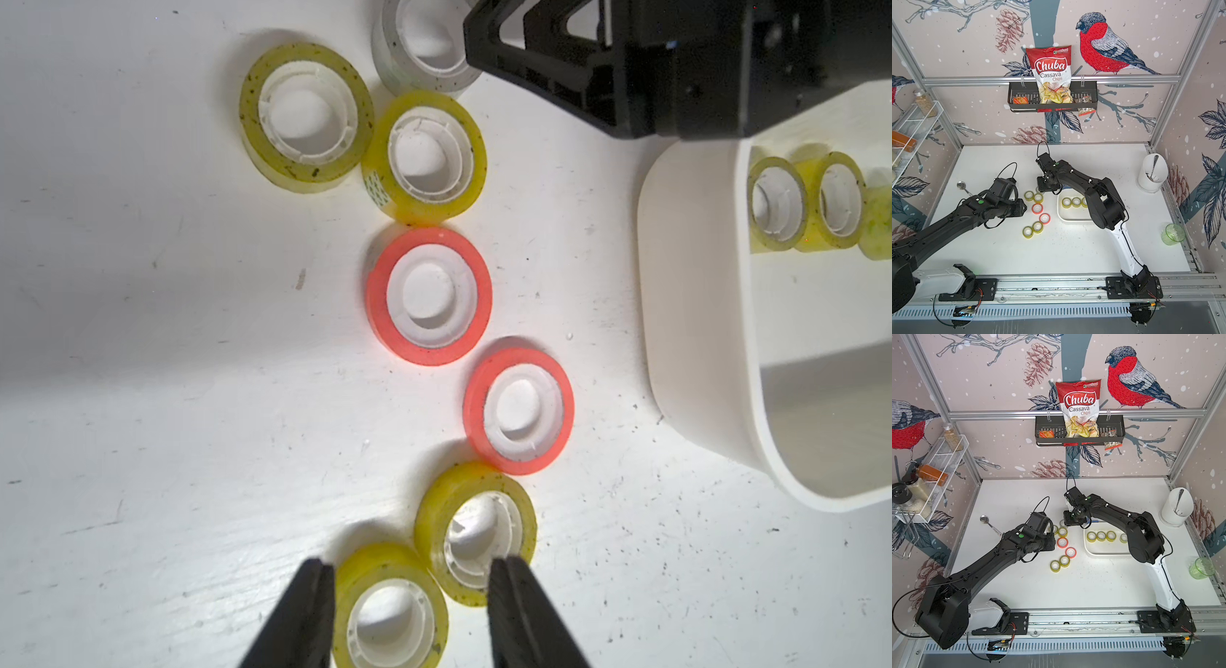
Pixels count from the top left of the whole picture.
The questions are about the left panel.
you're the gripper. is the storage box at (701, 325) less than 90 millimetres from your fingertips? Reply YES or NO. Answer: NO
